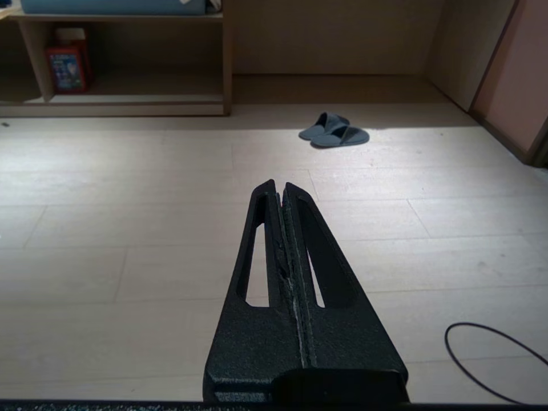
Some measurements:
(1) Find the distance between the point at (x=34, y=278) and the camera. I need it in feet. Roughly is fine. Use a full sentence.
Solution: The depth of the point at (x=34, y=278) is 3ft.
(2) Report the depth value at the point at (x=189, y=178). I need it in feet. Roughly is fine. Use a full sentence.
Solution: As far as I can tell, the point at (x=189, y=178) is 4ft from the camera.
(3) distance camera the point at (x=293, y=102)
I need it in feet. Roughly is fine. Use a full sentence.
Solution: The z-distance from the camera to the point at (x=293, y=102) is 6ft.
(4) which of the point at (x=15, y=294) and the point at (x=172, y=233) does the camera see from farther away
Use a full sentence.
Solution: Between the point at (x=15, y=294) and the point at (x=172, y=233), the more distant from the lens is the point at (x=172, y=233).
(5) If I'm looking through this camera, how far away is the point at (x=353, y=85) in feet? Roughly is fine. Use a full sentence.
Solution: The camera sees the point at (x=353, y=85) at a depth of 7ft.
